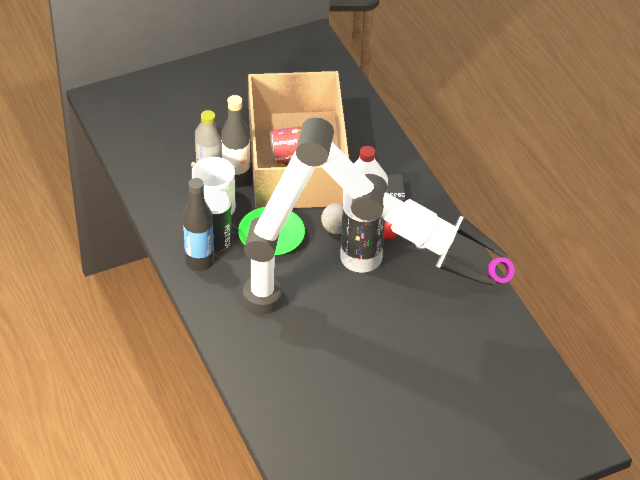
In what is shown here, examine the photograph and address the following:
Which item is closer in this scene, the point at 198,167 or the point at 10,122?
the point at 198,167

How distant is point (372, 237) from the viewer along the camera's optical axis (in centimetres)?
341.4

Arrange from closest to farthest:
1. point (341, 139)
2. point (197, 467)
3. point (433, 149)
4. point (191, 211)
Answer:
point (191, 211)
point (341, 139)
point (197, 467)
point (433, 149)

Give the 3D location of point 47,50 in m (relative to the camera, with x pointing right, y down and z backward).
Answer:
(-0.799, -0.555, -4.906)

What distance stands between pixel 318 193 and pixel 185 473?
0.79m

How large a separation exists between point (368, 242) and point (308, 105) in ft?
1.64

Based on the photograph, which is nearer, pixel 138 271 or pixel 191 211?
pixel 191 211

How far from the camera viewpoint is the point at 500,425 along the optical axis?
323.1 cm

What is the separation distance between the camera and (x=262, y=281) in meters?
3.35

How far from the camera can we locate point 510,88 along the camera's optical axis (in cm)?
483.7

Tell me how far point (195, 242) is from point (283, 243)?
0.696 ft

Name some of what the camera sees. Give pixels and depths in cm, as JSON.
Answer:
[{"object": "can", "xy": [220, 218], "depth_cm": 344.3}, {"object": "bottle", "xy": [208, 137], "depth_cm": 356.9}]

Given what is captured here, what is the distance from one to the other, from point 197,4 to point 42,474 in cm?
114.9

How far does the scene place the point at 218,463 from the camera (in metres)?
3.94

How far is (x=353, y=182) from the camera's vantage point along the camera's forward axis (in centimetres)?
312.8

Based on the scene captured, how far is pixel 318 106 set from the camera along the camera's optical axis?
3796mm

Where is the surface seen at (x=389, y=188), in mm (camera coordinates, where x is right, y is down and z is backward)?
(150, -111, -3618)

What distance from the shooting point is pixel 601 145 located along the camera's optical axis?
468.6cm
